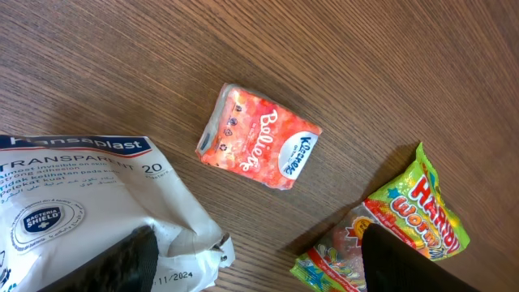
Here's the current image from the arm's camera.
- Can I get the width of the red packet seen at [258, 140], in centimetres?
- I'd estimate 7.2 cm.
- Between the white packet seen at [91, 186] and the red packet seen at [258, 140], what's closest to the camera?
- The white packet.
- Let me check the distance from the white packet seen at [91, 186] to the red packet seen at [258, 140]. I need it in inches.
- My estimate is 3.9 in.
